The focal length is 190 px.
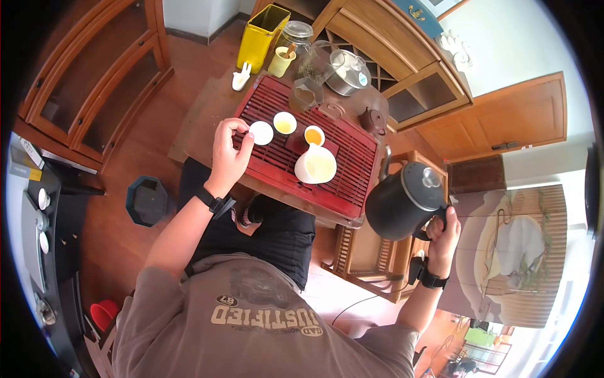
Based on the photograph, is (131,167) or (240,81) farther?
(131,167)

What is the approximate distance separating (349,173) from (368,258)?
935 millimetres

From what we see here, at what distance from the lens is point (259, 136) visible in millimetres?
391

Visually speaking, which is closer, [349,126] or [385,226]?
[385,226]

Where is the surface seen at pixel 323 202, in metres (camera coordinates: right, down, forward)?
(0.049, 0.030, 0.493)

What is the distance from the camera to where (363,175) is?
558 millimetres

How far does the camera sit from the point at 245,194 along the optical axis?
1217 millimetres

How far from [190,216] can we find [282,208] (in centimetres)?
31.7

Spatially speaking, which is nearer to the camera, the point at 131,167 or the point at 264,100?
the point at 264,100

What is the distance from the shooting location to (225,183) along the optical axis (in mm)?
354

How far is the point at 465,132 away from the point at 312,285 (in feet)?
6.942

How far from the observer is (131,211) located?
66.4 cm

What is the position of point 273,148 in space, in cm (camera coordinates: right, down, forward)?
(-7.2, -9.8, 44.8)

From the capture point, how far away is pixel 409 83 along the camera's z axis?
99.0 cm

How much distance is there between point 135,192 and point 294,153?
78.7 cm

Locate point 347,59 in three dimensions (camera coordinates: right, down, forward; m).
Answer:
(0.147, -0.447, 0.539)

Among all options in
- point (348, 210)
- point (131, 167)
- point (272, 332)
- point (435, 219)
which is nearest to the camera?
point (272, 332)

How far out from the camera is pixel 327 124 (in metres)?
0.521

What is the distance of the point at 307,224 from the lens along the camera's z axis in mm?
639

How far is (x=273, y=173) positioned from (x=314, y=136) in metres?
0.129

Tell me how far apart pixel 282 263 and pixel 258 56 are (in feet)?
1.950

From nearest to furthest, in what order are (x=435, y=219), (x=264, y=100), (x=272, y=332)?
(x=272, y=332) < (x=435, y=219) < (x=264, y=100)

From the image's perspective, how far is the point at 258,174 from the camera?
43.4 cm
